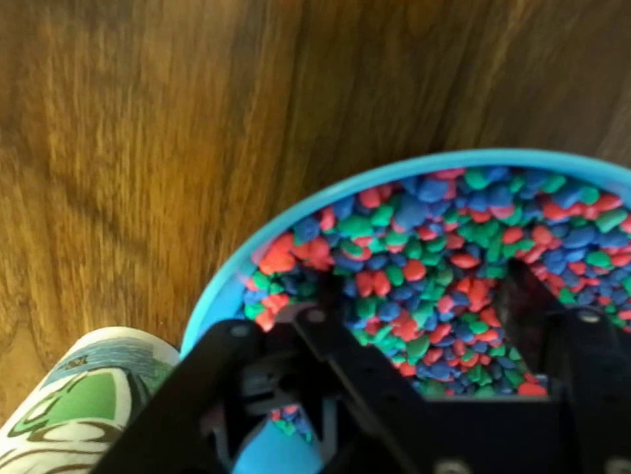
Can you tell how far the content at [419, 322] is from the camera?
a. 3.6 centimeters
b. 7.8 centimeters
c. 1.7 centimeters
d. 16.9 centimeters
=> d
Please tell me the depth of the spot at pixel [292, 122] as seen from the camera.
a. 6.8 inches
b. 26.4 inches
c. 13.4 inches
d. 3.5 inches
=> a
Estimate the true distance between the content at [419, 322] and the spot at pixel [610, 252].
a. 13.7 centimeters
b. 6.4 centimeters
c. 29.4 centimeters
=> b
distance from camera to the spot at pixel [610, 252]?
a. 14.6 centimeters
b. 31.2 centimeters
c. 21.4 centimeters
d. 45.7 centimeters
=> a
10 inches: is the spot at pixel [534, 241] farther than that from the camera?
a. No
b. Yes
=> a
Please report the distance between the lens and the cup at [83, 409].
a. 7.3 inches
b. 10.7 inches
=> a
